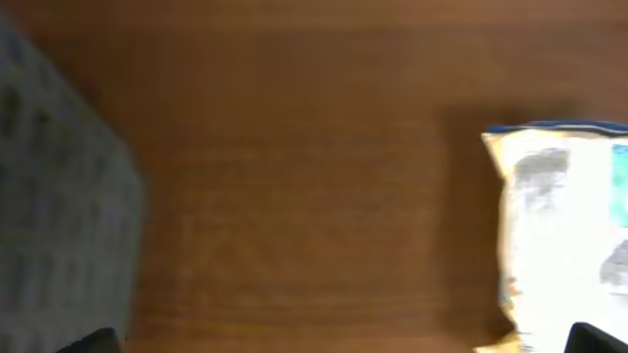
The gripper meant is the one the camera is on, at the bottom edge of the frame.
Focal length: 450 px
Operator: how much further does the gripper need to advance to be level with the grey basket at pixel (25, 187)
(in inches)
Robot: 4.4 in
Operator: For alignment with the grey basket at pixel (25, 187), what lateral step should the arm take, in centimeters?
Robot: 14.6 cm left
